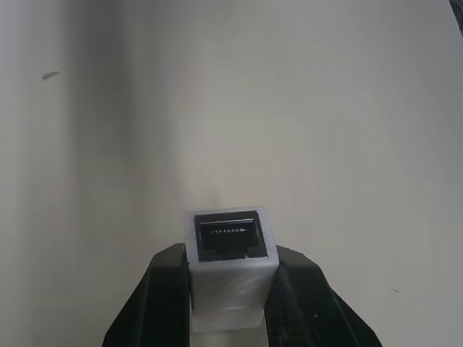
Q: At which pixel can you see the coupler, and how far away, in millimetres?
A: x=229, y=262, 81 mm
